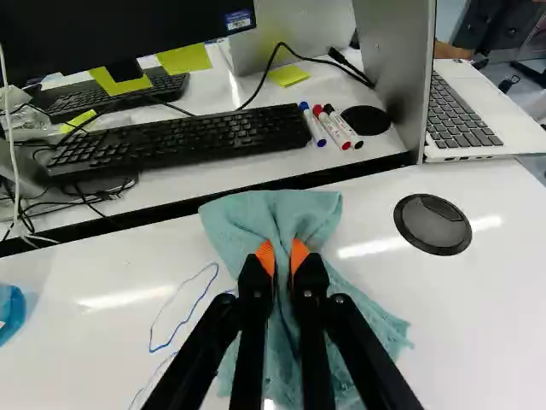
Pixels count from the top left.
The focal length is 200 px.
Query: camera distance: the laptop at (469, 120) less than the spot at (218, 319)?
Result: nope
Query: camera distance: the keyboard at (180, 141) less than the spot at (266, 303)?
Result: nope
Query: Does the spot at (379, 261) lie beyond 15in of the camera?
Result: nope
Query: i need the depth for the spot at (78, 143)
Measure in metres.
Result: Close to 0.353m.
